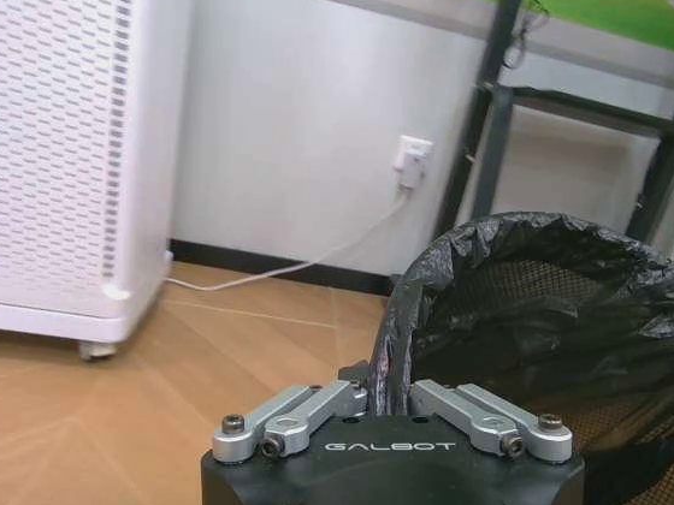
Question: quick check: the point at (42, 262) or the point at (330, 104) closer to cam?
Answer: the point at (42, 262)

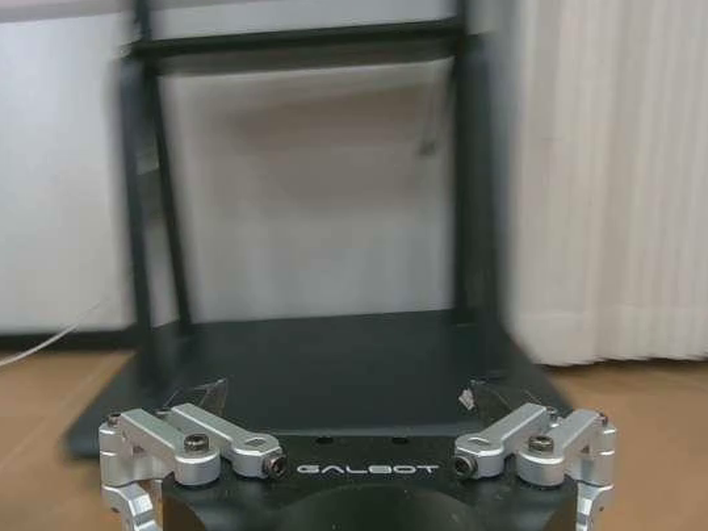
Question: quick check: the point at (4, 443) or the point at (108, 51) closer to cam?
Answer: the point at (4, 443)

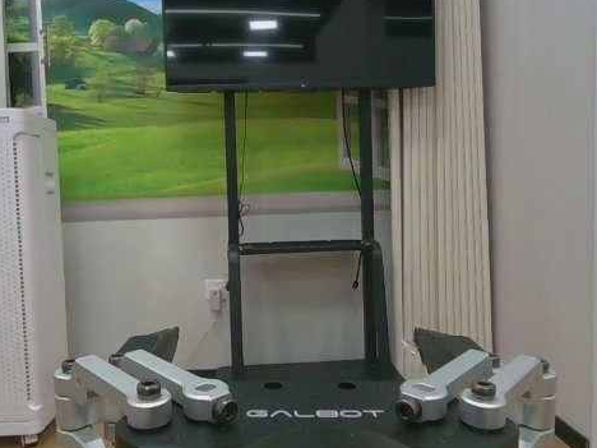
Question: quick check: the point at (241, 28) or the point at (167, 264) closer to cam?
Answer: the point at (241, 28)

